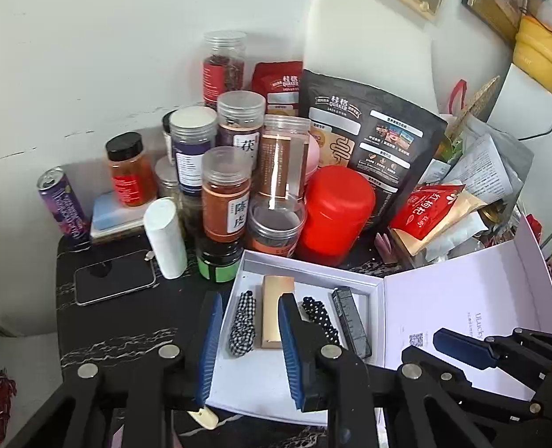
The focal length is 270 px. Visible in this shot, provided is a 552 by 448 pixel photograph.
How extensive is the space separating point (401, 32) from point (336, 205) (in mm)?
405

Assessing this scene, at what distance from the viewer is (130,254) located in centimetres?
40.6

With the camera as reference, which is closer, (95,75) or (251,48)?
(95,75)

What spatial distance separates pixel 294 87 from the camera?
16.22 inches

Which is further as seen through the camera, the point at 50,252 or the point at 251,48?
the point at 50,252

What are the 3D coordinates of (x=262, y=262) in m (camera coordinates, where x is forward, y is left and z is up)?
(0.402, 0.020, -0.058)

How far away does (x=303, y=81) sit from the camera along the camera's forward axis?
0.390 meters

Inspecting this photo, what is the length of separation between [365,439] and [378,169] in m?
0.414

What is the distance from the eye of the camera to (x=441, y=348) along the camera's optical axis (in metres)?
0.164

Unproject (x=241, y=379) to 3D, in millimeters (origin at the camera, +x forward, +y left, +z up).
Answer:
(316, 41, -206)

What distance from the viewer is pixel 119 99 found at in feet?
1.035

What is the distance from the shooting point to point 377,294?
1.295ft

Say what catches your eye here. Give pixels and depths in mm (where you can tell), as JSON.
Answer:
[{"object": "phone", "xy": [114, 275], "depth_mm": 376}, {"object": "gold box", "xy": [275, 313]}, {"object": "open white box", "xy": [270, 399], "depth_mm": 304}, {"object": "dark slim box", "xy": [352, 322], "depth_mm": 374}, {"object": "checked hair clip", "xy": [242, 324], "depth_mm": 346}, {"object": "polka-dot clip", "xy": [321, 315], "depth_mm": 367}]

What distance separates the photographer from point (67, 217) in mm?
352

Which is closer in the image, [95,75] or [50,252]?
[95,75]

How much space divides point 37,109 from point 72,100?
60 millimetres

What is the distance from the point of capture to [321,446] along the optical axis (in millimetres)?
268

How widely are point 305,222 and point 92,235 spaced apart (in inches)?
14.27
